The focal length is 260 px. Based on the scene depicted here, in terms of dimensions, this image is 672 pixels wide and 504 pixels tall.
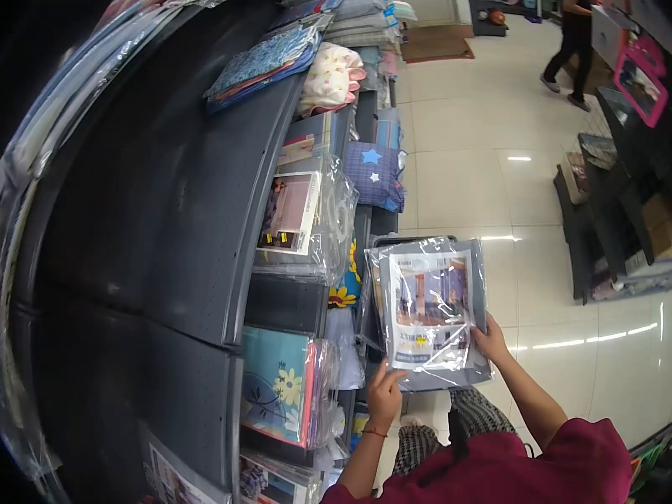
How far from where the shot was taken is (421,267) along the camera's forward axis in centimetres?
59.8

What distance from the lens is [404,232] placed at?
156.0cm

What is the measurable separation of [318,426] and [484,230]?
118.8 centimetres

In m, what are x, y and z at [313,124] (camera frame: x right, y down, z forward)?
(-0.087, -0.484, 0.890)

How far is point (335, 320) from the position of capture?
0.92 m

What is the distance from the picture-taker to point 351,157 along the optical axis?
0.98m

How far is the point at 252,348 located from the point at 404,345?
37.6 cm

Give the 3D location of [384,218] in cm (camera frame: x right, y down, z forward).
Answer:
(27.1, -19.1, 141.9)

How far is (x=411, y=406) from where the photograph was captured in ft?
3.81

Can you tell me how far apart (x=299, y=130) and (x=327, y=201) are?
474 mm

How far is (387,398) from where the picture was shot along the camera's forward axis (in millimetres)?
427

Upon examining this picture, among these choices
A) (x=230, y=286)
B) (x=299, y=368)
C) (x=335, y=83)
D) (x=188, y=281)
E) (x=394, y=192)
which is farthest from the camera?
(x=394, y=192)

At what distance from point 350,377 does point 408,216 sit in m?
1.10

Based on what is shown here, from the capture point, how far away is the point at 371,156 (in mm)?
992

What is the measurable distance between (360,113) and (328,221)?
0.98m

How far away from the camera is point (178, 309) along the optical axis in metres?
0.43

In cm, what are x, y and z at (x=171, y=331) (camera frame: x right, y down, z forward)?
(-33.0, 16.0, 41.9)

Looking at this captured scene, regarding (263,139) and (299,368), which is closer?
(263,139)

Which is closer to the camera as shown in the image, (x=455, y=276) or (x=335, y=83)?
(x=455, y=276)

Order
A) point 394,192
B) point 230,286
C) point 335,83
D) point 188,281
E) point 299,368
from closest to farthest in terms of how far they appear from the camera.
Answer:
point 230,286 → point 188,281 → point 299,368 → point 335,83 → point 394,192

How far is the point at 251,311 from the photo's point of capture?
0.90 m

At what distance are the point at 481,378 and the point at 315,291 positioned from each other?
1.614 ft
